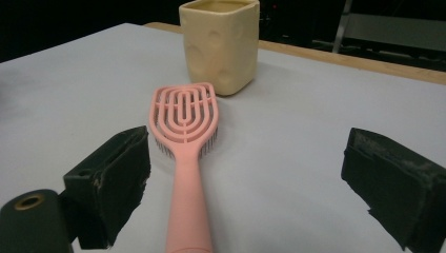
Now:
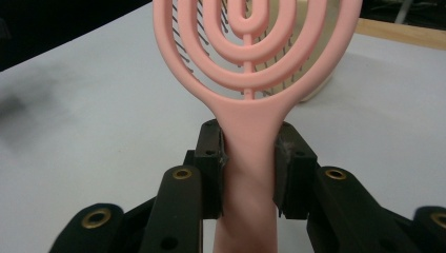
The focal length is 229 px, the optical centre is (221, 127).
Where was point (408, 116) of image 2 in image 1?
[305, 103]
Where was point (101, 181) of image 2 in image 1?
[50, 157]
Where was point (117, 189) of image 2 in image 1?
[65, 161]
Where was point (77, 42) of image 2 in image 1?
[34, 54]
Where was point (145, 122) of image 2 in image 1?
[97, 113]
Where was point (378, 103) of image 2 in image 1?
[285, 96]
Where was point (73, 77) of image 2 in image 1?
[28, 81]
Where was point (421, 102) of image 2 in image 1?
[314, 94]
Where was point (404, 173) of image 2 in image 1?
[296, 137]
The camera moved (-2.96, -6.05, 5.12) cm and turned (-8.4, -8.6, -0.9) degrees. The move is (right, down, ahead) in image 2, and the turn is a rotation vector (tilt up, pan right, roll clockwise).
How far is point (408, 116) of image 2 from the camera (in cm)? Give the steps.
Match in image 1: (305, 103)
Lens distortion: small
With the camera's turn undone = (305, 103) rotated by (8.4, 8.6, 0.9) degrees = (350, 67)
Parallax in x = 350 − 408 = -58 px
Pixels from centre = 350 − 221 = 129 px
Depth = (focal length × move right − pixels from centre × move ahead) / parallax = (229 × (-2.96) − 129 × 5.12) / (-58) = (-677.84 − 660.48) / (-58) = -1338.32 / (-58) = 23.1 cm
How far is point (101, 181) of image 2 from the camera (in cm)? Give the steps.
Match in image 1: (50, 157)
Lens distortion: small
With the camera's turn undone = (50, 157) rotated by (8.4, 8.6, 0.9) degrees = (99, 120)
Parallax in y = 120 − 181 = -61 px
Pixels from centre = 120 − 127 = -7 px
Depth = (focal length × move down − pixels from centre × move ahead) / parallax = (229 × (-6.05) − (-7) × 5.12) / (-61) = (-1385.45 − (-35.84)) / (-61) = -1349.61 / (-61) = 22.1 cm
